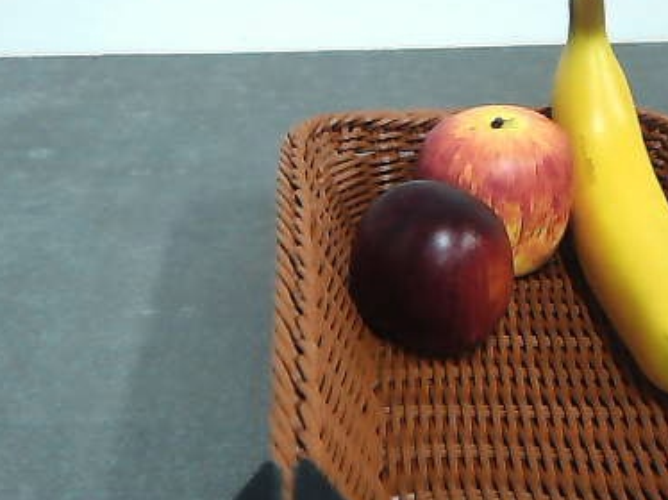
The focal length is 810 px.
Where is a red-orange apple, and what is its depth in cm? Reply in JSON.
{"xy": [502, 179], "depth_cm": 33.0}
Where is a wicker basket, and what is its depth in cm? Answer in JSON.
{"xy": [329, 306], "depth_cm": 28.6}
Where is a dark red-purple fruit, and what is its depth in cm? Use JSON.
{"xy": [431, 268], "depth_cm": 29.4}
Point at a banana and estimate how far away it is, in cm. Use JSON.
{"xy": [643, 216], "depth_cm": 33.0}
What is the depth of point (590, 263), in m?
0.341
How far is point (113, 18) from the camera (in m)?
0.677
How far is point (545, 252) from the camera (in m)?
0.353
